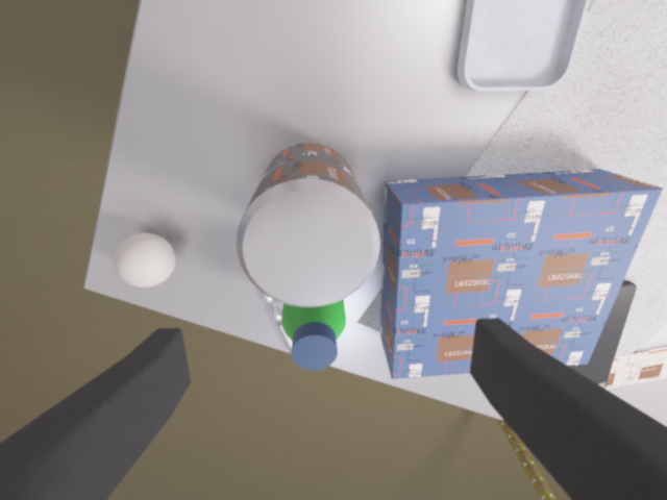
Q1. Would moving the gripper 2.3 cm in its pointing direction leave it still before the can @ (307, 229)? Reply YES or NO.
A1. YES

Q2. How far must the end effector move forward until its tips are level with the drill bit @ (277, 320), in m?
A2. Only counting the approach direction, the drill bit @ (277, 320) is forward of the fingertip plane by 0.181 m.

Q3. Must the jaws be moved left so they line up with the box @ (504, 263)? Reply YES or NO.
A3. NO

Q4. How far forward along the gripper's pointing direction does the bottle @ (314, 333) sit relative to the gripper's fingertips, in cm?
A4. Along where the gripper points, the separation between its tips and the bottle @ (314, 333) is 8.0 cm.

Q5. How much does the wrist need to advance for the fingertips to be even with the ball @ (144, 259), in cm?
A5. Counting only the direction the gripper points, the ball @ (144, 259) is ahead of the jaw tips by 13.1 cm.

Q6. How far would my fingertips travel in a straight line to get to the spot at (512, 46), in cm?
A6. Right now, the spot at (512, 46) is 23.8 cm from the gripper tips.

